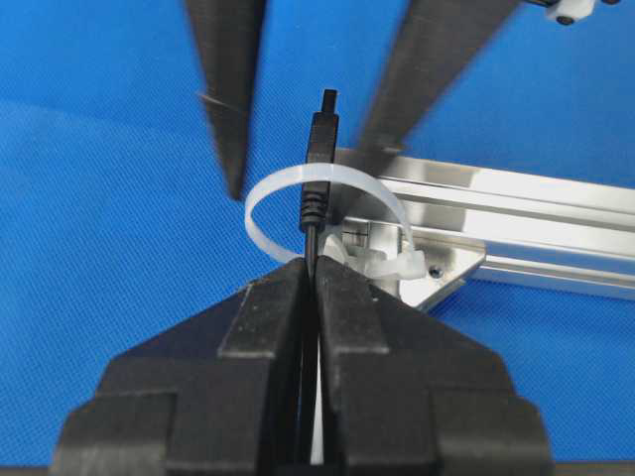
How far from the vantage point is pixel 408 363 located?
9.0 centimetres

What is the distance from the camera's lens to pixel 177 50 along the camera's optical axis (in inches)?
10.34

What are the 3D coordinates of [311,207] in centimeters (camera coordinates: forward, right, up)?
(14.9, -0.1, 0.9)

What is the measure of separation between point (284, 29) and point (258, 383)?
0.22m

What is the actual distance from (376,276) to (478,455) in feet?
0.35

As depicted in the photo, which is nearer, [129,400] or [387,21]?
[129,400]

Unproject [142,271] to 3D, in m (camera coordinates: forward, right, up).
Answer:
(0.214, -0.057, -0.008)

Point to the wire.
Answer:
[316, 213]

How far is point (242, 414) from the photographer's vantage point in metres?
0.08

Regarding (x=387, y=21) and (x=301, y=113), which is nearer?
(x=301, y=113)

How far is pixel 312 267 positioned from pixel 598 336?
0.12m

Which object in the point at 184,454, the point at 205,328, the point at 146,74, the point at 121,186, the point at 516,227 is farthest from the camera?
the point at 146,74

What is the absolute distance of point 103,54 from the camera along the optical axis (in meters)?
0.26

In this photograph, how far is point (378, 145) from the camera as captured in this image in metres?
0.14

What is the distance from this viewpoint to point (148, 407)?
0.08m

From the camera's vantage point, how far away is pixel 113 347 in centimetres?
20.2

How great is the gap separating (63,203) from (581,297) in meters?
0.18

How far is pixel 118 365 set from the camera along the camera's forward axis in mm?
90
